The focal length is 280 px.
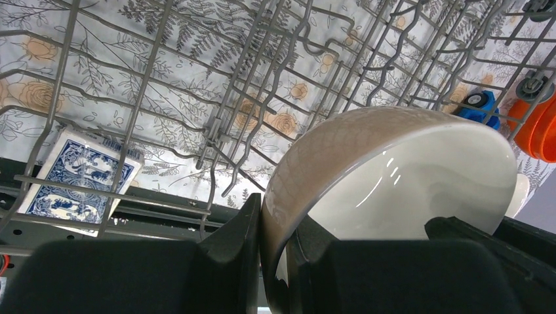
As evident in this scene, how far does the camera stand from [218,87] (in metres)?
0.269

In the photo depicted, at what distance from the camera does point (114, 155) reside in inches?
9.68

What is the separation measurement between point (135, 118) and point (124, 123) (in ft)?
0.054

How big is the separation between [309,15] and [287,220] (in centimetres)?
24.2

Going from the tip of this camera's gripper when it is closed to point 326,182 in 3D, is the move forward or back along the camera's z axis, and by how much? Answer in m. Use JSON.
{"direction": "back", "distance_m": 0.064}

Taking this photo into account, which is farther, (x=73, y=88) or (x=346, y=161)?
(x=73, y=88)

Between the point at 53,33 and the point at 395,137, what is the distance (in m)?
0.257

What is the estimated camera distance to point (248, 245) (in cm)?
7.7

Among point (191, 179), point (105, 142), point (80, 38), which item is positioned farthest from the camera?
point (191, 179)

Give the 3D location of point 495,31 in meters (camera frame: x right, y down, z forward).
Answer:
(0.277, -0.165, 0.357)

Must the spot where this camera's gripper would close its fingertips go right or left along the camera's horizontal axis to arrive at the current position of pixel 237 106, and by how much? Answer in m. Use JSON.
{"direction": "left", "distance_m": 0.038}

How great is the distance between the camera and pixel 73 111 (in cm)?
23.6

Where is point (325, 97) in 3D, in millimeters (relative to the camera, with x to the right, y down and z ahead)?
(50, -68, 306)

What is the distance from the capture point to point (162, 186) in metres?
0.293

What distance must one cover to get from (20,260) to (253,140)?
252 mm

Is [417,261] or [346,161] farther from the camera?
[346,161]

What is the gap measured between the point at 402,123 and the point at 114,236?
1.026 feet

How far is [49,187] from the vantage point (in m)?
0.238

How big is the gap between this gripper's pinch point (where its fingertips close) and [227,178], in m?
0.175

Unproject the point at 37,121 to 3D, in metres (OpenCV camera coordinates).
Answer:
(-0.200, -0.032, 0.230)

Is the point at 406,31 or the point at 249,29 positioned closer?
the point at 249,29

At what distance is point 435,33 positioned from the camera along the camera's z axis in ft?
1.073

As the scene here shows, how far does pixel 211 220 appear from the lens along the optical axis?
0.335 m

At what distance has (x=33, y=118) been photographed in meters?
0.228

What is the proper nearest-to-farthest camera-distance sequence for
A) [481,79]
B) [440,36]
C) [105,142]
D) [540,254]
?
1. [540,254]
2. [105,142]
3. [440,36]
4. [481,79]

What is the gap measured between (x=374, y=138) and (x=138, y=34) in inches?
8.55

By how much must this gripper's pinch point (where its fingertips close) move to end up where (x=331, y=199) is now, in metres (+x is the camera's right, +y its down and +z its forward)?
(0.033, 0.005, 0.017)
